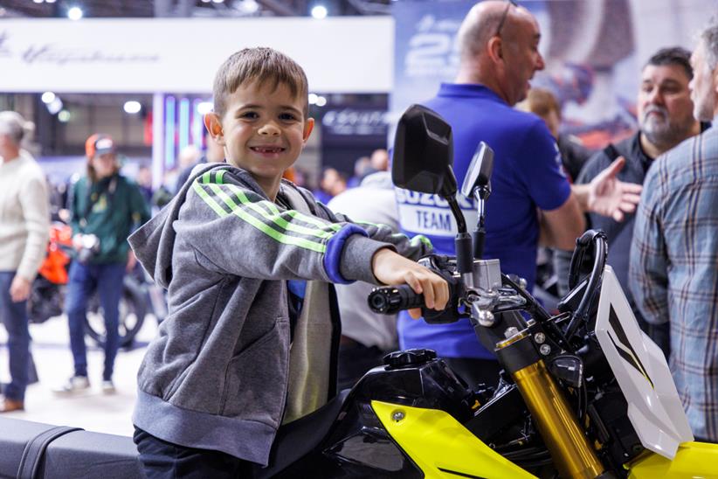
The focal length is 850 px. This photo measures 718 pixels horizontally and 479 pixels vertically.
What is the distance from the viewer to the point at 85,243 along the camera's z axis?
20.1ft

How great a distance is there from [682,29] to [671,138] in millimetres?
3977

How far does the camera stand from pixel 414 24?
287 inches

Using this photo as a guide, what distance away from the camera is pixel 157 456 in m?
1.54

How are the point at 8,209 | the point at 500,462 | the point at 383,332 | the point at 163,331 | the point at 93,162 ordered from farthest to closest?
1. the point at 93,162
2. the point at 8,209
3. the point at 383,332
4. the point at 163,331
5. the point at 500,462

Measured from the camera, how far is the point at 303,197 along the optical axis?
1.88 meters

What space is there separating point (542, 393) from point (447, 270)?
26 centimetres

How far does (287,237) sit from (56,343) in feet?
24.6

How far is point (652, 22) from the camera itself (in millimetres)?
7113

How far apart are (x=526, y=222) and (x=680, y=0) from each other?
532cm

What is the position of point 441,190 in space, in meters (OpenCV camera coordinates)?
(0.13, -0.08, 1.31)

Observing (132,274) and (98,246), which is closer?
(98,246)

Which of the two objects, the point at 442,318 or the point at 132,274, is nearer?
the point at 442,318

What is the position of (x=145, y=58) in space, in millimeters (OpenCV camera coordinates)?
(-2013, -1708, 7965)

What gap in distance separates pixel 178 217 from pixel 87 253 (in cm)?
482

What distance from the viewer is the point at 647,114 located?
3516mm

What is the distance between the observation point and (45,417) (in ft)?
17.8

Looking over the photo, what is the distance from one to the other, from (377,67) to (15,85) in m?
3.50

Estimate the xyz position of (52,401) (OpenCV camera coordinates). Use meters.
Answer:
(-2.14, 1.13, 5.91)

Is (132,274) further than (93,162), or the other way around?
(132,274)

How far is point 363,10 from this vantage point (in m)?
17.2

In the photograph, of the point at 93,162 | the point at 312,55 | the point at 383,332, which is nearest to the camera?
the point at 383,332

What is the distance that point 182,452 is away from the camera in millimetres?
1525
